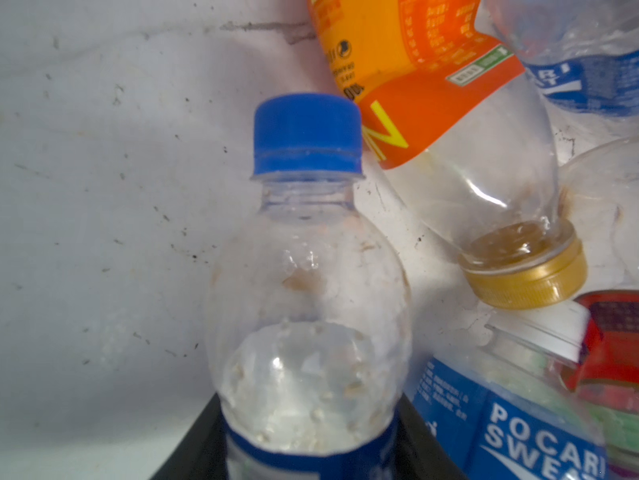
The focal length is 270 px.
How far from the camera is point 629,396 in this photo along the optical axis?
9.8 centimetres

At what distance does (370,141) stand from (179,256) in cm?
7.7

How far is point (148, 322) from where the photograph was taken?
95mm

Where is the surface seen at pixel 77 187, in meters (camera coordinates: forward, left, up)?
(0.082, 0.077, 0.016)

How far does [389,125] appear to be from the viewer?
8.3 cm

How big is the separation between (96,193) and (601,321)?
0.185m

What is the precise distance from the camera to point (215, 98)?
0.305 feet

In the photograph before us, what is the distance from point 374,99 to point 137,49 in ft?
0.254

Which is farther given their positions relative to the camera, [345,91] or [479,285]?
[479,285]

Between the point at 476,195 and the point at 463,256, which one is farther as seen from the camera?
the point at 463,256

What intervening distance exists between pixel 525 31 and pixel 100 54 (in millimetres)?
140

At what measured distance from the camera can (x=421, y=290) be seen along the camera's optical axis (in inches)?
5.38

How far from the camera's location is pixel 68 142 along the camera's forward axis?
3.16 inches

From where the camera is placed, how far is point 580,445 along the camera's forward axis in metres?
0.092

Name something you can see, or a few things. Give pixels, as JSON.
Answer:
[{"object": "blue-capped bottle", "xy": [308, 291]}]

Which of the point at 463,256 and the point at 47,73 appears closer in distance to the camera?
the point at 47,73

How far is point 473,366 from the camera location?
0.369 ft

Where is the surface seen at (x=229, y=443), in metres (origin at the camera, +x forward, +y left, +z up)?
(0.067, 0.023, -0.047)
